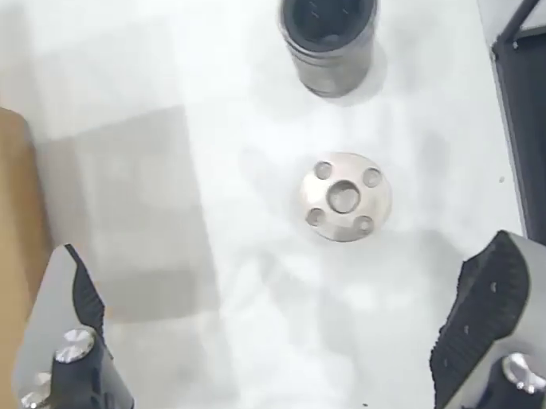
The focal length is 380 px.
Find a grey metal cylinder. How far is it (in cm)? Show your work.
Pixel: (328, 5)
Edge pixels: (279, 23), (374, 33)
Span in the image = √((374 - 279)² + (33 - 23)²) = 96 px
Physical span ≈ 4.8 cm
Depth = focal length × physical span / span in the image = 380 × 4.8 / 96 = 19.0 cm
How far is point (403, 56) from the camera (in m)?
0.246
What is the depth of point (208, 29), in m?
0.272
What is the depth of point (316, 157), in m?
0.261
